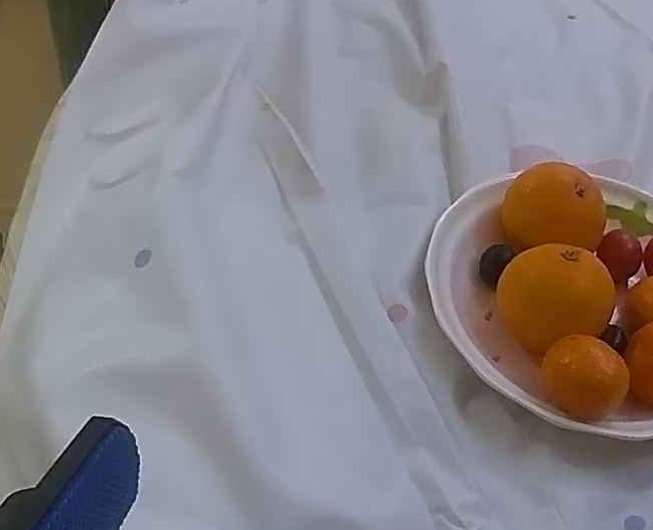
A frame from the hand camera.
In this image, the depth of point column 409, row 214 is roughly 37 cm.
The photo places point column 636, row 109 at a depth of 46 cm.
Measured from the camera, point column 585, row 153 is 43 cm away.
